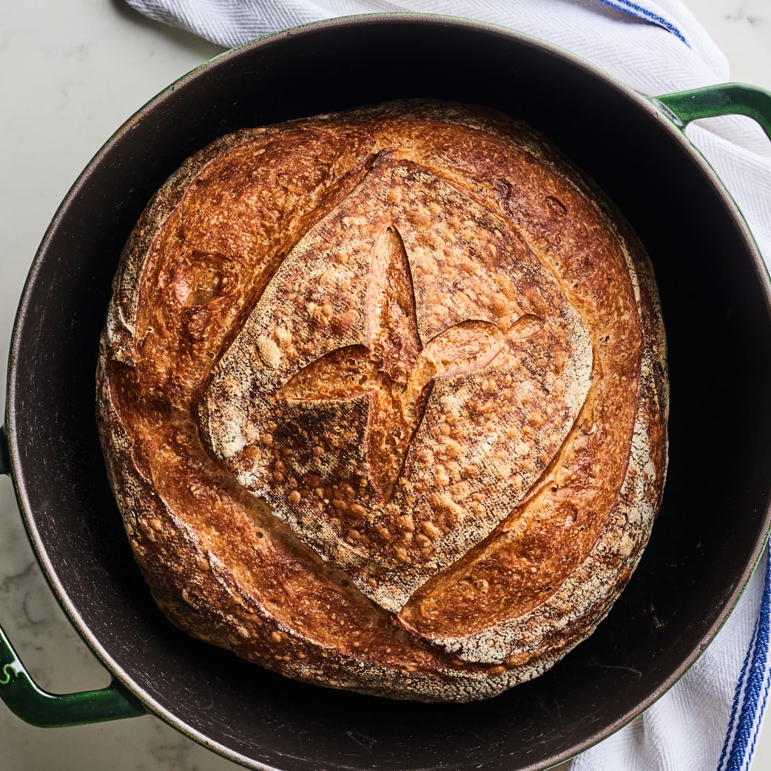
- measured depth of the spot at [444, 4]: 491 mm
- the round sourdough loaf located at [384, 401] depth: 415 mm
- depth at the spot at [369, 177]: 427 mm
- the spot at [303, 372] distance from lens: 419 mm
